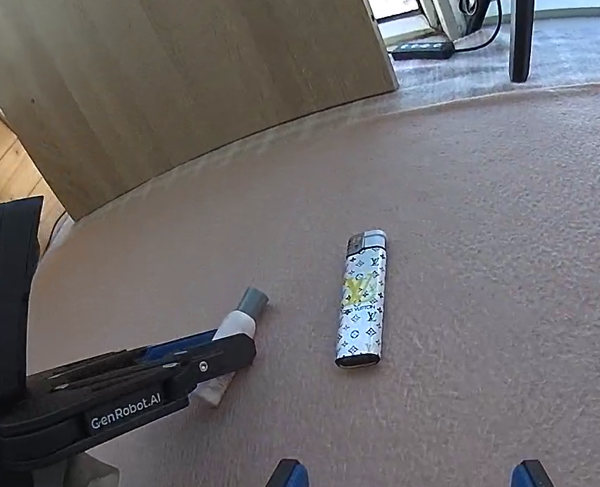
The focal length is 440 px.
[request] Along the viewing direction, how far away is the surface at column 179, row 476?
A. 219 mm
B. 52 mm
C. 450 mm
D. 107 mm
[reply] A
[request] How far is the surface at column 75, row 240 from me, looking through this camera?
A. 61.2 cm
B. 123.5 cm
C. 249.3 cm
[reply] A
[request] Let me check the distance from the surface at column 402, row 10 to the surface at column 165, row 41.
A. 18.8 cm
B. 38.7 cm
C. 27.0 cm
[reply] C
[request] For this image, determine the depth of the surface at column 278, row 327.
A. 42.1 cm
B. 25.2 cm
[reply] B
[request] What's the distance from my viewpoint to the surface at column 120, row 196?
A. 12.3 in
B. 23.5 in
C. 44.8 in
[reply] B
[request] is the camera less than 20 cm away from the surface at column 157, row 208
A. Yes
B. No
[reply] B
